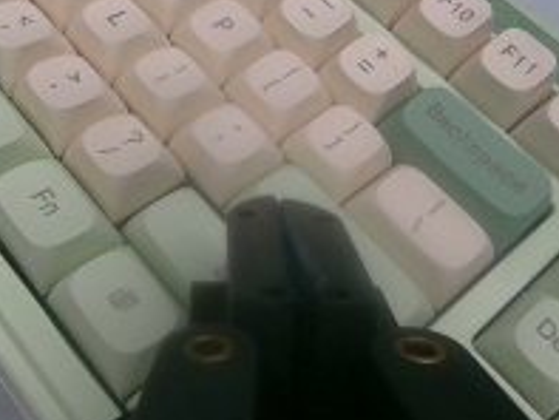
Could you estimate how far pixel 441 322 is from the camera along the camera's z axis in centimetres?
11.7

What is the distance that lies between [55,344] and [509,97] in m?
0.108

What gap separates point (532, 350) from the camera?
11.3cm

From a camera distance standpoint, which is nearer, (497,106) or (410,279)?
(410,279)

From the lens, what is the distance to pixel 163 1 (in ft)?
0.457

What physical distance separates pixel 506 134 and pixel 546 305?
4.2cm

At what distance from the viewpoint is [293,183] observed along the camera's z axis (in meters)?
0.120

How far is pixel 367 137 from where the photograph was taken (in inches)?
5.08

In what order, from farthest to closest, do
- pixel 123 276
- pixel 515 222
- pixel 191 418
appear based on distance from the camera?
1. pixel 515 222
2. pixel 123 276
3. pixel 191 418

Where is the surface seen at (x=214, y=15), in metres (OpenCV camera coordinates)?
(-0.015, -0.043, 0.139)

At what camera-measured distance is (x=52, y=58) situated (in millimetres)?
125

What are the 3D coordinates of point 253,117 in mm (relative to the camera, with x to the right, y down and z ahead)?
(-6, -19, 131)

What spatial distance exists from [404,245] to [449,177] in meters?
0.019

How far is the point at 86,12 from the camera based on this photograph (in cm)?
13.2

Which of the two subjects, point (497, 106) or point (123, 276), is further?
point (497, 106)

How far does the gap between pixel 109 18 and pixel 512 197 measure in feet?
0.300

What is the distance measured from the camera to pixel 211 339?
0.070m

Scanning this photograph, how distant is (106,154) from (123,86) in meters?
0.021

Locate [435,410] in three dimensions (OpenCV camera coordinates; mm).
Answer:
(16, 20, 62)

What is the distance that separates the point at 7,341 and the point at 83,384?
0.016 meters

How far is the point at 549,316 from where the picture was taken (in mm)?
116

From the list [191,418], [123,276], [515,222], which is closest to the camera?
[191,418]

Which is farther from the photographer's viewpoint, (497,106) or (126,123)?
(497,106)
